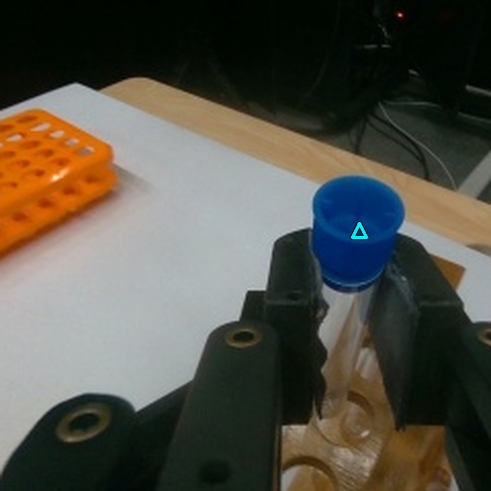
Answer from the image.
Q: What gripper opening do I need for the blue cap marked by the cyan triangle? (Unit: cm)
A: I'd estimate 1.3 centimeters.
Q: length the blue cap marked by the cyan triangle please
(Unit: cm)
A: It measures roughly 1.9 centimeters.
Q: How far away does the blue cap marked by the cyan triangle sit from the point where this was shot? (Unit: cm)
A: 7.3 centimeters or so.
